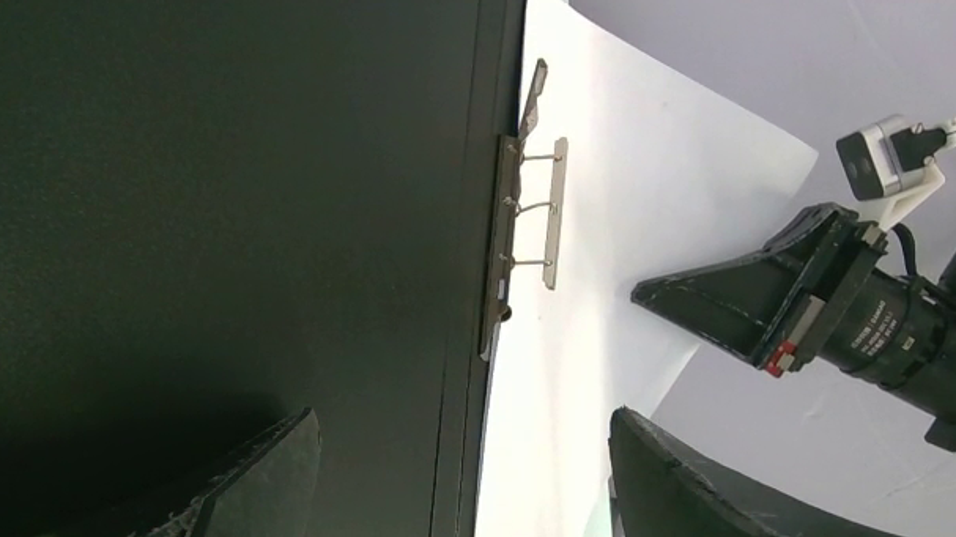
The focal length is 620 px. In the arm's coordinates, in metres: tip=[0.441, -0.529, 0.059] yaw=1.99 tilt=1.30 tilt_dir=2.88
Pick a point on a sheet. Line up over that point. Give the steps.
Sheet: pixel (679, 181)
Going straight down, the gripper lands at: (338, 413)
Gap right in the image ≈ 0.269 m
Gap up in the image ≈ 0.111 m
Image right, in the arm's axes = (cos(yaw), sin(yaw)) = (cos(1.99), sin(1.99)) = (-0.407, 0.913)
Image up, in the arm's axes = (-sin(yaw), cos(yaw)) = (-0.913, -0.407)
Move = gap right × image right + gap up × image up = 0.269 × (-0.407, 0.913) + 0.111 × (-0.913, -0.407) = (-0.211, 0.200) m
Target = tip + move = (0.441, -0.529) + (-0.211, 0.200) = (0.230, -0.329) m
Length of the move = √((-0.211)² + 0.200²) = 0.291 m
Lined up before moving (within 0.02 m)? 0.291 ≥ 0.02, so no
